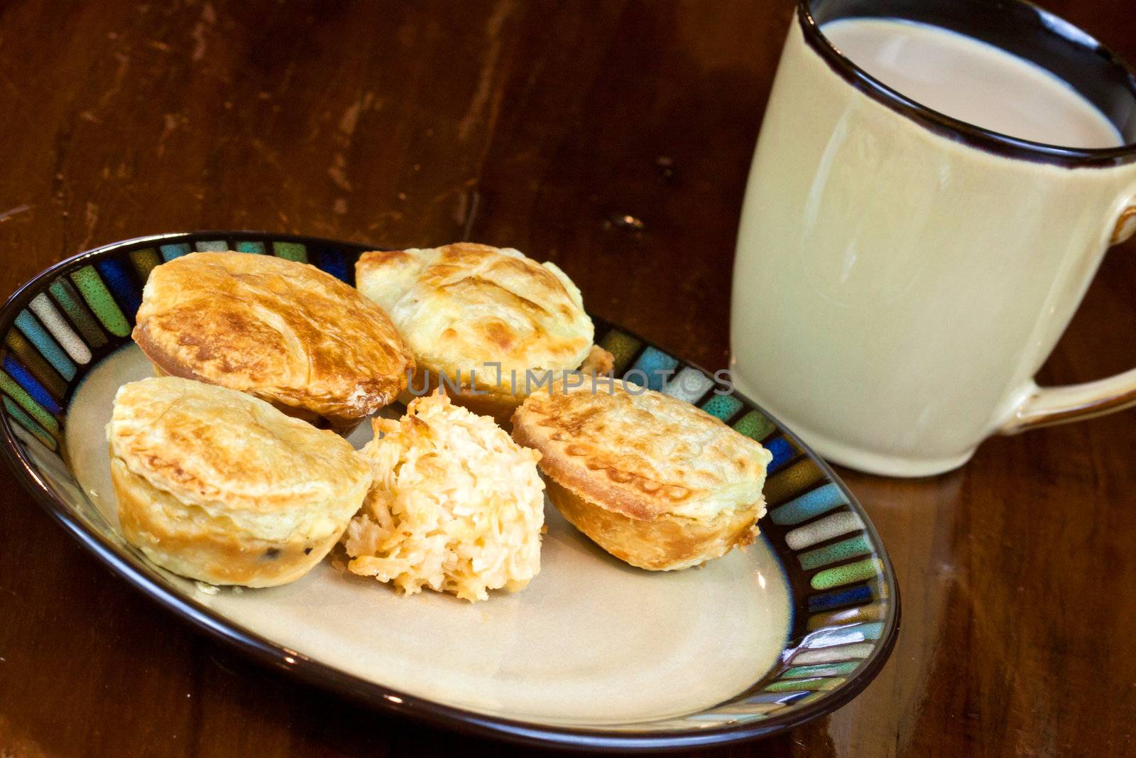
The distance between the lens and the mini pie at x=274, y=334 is 412 mm.
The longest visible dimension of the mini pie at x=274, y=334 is 63 mm.
